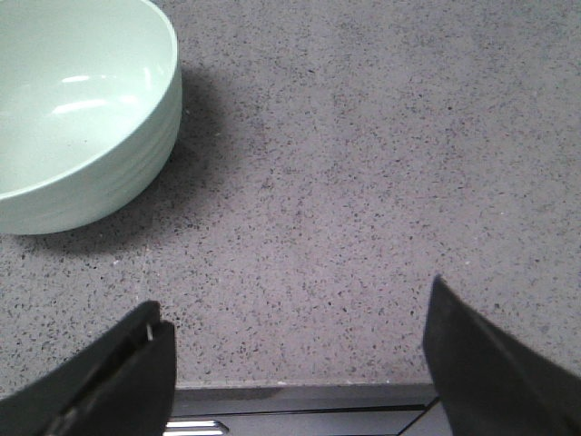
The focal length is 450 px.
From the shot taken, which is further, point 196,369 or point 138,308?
point 196,369

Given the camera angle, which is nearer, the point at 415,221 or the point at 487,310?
the point at 487,310

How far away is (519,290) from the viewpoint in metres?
0.284

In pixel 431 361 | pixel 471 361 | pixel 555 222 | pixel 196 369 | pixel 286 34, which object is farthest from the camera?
pixel 286 34

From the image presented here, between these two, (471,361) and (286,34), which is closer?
(471,361)

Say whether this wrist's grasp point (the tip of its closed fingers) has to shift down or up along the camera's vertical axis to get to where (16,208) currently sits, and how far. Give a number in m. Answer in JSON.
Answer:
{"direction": "up", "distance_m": 0.031}

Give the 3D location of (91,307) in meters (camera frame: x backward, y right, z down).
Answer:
(-0.296, -0.129, 0.066)

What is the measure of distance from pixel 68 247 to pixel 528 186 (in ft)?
1.094

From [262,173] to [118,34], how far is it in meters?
0.157

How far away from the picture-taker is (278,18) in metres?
0.456

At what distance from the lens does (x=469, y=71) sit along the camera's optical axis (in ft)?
1.300

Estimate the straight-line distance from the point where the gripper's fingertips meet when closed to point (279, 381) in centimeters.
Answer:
16.3

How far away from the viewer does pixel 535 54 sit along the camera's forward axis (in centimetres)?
40.3

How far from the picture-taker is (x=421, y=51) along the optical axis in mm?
415

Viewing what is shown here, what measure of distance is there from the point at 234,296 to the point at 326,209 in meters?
0.091

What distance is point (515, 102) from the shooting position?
37.2 cm

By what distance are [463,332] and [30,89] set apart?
39.1 centimetres

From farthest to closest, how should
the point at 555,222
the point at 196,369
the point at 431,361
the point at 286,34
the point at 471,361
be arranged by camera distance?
the point at 286,34
the point at 555,222
the point at 196,369
the point at 431,361
the point at 471,361

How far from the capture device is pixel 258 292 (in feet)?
0.964

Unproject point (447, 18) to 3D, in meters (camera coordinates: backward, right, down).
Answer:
(-0.439, 0.155, -0.184)

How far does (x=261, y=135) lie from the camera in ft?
1.213

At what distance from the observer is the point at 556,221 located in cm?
30.9

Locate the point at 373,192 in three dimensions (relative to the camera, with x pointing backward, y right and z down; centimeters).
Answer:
(-33.2, 6.4, -1.1)

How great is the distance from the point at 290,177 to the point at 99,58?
0.613 feet

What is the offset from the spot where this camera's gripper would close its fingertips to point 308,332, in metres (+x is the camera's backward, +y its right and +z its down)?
(-0.161, 0.010, 0.046)

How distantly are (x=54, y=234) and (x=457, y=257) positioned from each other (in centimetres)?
28.5

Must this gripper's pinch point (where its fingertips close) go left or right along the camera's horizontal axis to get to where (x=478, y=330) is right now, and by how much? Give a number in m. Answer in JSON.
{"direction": "right", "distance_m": 0.036}
